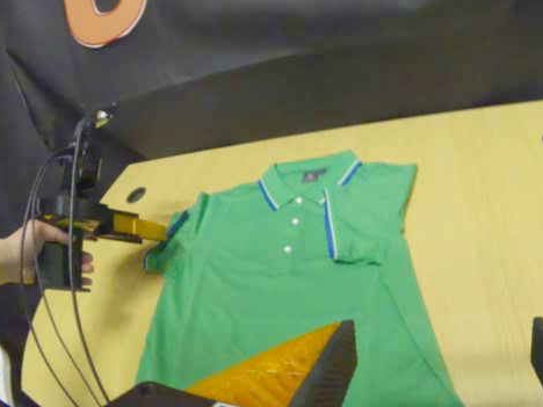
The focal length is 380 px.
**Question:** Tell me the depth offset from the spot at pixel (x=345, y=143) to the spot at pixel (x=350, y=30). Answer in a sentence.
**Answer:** That's about -11.4 cm.

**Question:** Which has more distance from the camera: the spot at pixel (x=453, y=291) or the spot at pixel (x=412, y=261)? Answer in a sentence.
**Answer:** The more distant is the spot at pixel (x=412, y=261).

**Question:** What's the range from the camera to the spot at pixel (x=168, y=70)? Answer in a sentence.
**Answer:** The camera is 73.1 cm from the spot at pixel (x=168, y=70).

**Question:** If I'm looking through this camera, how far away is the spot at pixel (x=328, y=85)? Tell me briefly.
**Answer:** Roughly 65.5 cm.

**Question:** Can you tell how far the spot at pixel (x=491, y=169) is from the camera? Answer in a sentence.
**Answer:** The depth is 46.5 cm.

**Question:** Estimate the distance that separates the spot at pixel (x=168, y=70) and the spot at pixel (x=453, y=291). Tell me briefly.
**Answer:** Around 70.1 cm, point to point.

